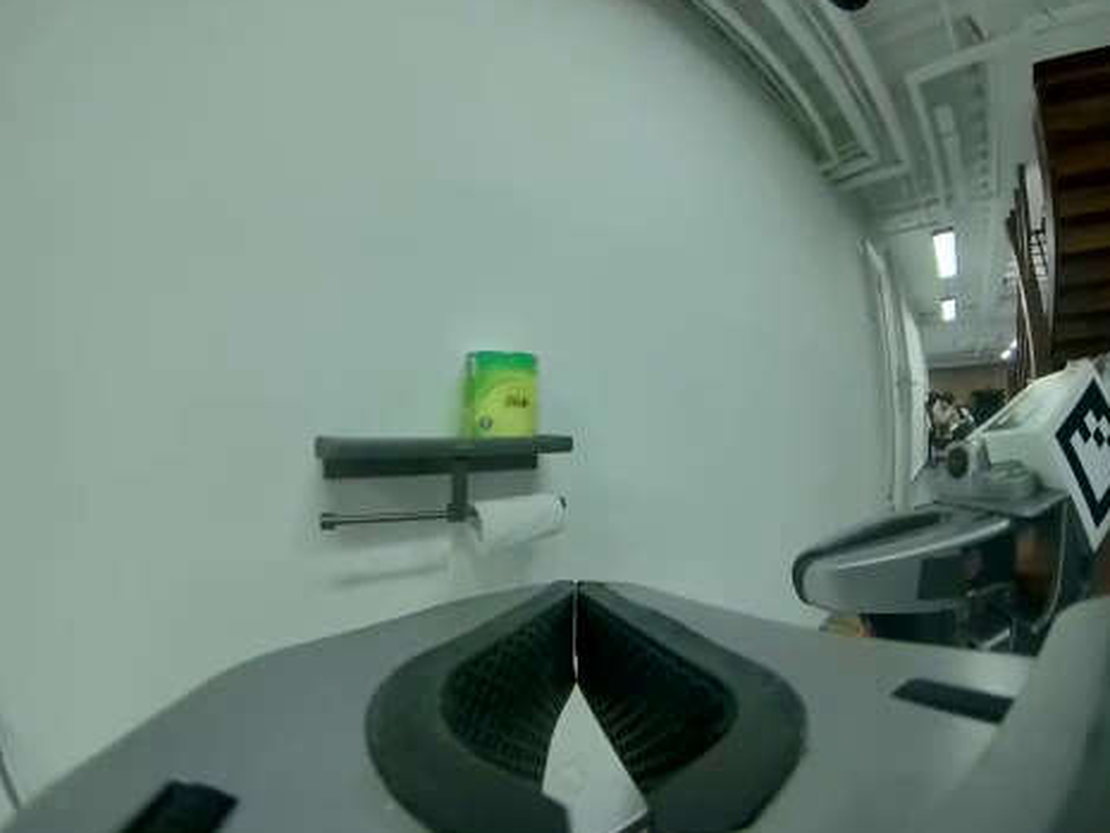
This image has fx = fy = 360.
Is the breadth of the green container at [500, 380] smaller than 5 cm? Nope
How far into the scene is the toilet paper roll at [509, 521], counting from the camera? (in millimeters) Estimated at 387 mm.
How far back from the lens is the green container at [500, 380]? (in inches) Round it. About 16 in.
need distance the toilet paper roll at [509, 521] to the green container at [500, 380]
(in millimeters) That's roughly 159 mm.
